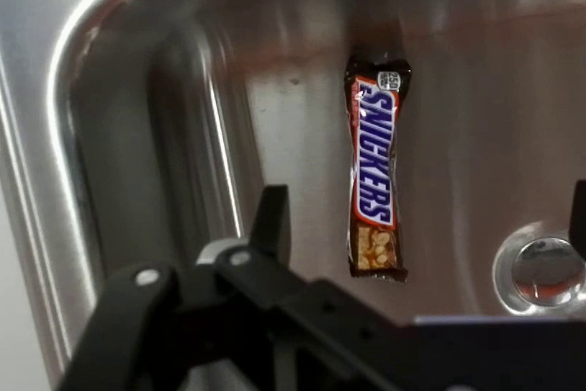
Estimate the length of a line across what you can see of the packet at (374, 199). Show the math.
Physical size ≈ 12.4 cm
Edges: (373, 277), (378, 63)
Size in pixels = √((378 - 373)² + (277 - 63)²) = 214 px
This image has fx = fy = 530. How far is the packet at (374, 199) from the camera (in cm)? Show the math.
Depth = focal length × physical size / size in pixels = 530 × 12.4 / 214 = 30.7 cm
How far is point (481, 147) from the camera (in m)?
0.310
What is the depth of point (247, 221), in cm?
30.0
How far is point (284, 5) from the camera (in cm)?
29.6
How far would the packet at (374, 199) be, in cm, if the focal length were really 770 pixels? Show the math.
Depth = focal length × physical size / size in pixels = 770 × 12.4 / 214 = 44.6 cm
